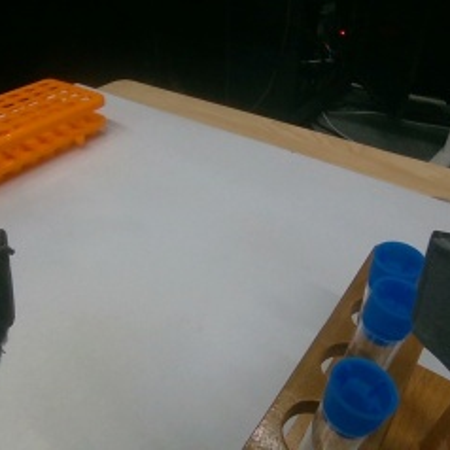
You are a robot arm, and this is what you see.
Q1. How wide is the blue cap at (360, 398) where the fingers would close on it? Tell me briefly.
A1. 0.020 meters

